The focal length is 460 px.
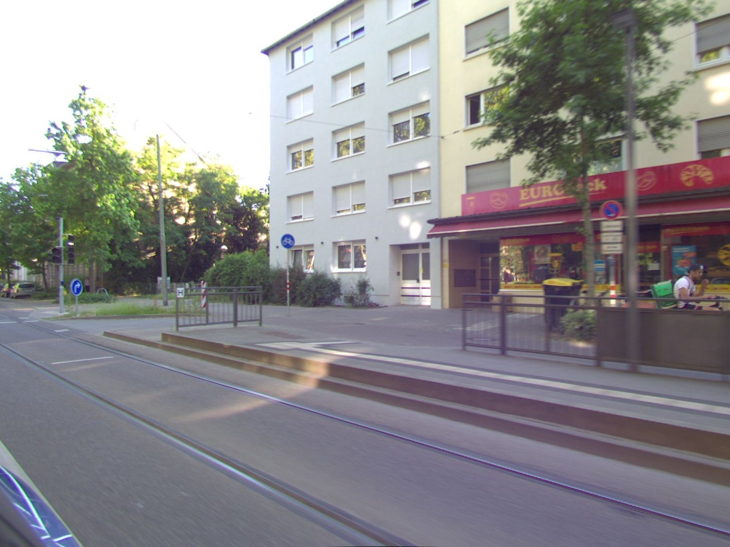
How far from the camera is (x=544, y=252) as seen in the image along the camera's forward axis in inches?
644

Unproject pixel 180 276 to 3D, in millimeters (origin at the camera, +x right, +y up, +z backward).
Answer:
(-19184, -255, -48444)

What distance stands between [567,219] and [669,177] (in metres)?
2.92

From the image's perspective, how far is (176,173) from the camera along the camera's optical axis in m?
50.2

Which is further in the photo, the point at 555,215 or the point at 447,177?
the point at 447,177

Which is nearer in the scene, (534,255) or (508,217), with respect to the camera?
(508,217)

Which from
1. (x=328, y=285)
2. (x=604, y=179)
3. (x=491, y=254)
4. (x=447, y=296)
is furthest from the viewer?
(x=328, y=285)

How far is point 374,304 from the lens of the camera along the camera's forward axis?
21059mm

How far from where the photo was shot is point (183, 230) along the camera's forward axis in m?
44.8

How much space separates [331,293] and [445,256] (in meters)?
5.86

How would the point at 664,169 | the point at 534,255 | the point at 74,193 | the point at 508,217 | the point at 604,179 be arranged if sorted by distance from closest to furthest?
the point at 664,169 → the point at 604,179 → the point at 508,217 → the point at 534,255 → the point at 74,193

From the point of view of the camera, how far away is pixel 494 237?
1757cm

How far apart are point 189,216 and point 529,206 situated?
4184 cm

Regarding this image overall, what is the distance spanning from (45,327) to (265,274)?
36.3 feet

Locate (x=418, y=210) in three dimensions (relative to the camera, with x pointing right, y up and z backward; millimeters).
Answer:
(2351, 2658, -19640)

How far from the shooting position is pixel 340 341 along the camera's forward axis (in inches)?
380

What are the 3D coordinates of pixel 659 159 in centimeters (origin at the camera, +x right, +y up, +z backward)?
(898, 337, -1341)

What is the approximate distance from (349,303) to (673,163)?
522 inches

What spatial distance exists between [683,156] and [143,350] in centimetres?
1524

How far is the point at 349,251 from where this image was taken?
77.1ft

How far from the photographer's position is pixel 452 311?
59.1 feet

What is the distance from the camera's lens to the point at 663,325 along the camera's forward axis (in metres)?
5.60
